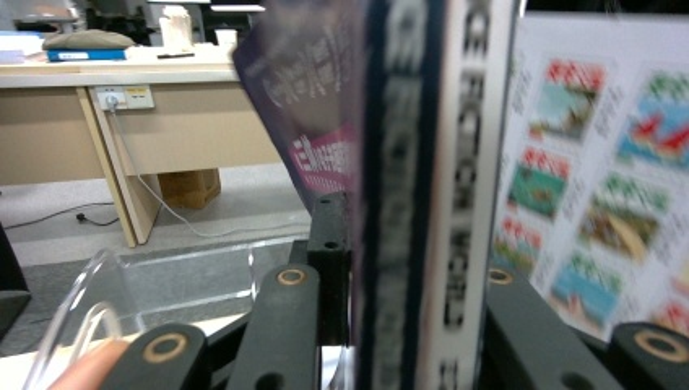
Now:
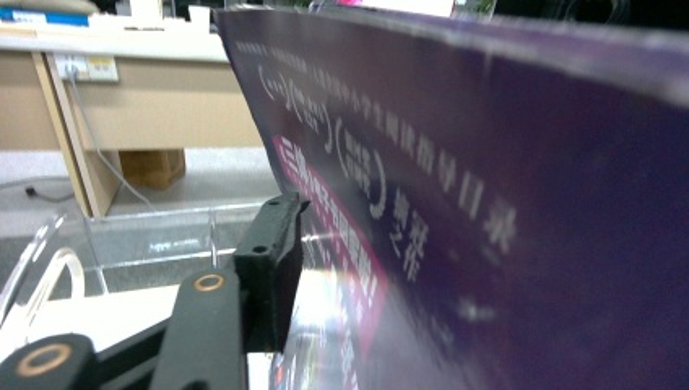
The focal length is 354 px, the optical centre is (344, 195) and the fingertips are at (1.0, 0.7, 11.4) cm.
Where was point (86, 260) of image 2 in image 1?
[124, 308]
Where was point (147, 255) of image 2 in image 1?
[184, 298]
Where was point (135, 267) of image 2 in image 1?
[173, 311]
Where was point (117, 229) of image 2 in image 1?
[153, 274]
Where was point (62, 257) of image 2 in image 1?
[98, 312]
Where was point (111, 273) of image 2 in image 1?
[150, 319]
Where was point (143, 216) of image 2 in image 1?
[178, 259]
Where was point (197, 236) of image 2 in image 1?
[234, 273]
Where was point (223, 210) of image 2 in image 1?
[257, 246]
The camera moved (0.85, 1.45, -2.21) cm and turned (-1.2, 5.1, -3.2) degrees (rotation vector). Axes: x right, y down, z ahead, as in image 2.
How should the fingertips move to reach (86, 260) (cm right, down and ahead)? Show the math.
In image 1: (124, 308)
Lens distortion: small
Without the rotation = (124, 308) rotated by (1.2, -5.1, 3.2) degrees = (73, 293)
Parallax in y = 293 - 260 = 33 px
Pixels from centre = 293 - 195 = 98 px
Depth = (focal length * move down - pixels from centre * move ahead) / parallax = (354 * 1.45 - 98 * (-2.21)) / 33 = (513.3 - (-216.58)) / 33 = 729.88 / 33 = 22.1 cm
Right of the camera ~ -16.3 cm
Down from the camera ~ 4.1 cm
From the fingertips = (right, down, depth) - fingertips = (-16.3, 4.1, 22.1) - (1.0, 0.7, 11.4) = (-17.3, 3.4, 10.7) cm
Is that point where the fingertips would close? no
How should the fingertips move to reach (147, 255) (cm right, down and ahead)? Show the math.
In image 1: (184, 298)
Lens distortion: small
Without the rotation = (184, 298) rotated by (1.2, -5.1, 3.2) degrees = (140, 284)
Parallax in y = 284 - 255 = 29 px
Pixels from centre = 284 - 195 = 89 px
Depth = (focal length * move down - pixels from centre * move ahead) / parallax = (354 * 1.45 - 89 * (-2.21)) / 29 = (513.3 - (-196.69)) / 29 = 709.99 / 29 = 24.5 cm
Right of the camera ~ -13.8 cm
Down from the camera ~ 4.2 cm
From the fingertips = (right, down, depth) - fingertips = (-13.8, 4.2, 24.5) - (1.0, 0.7, 11.4) = (-14.8, 3.5, 13.1) cm
Is that point where the fingertips would close? no
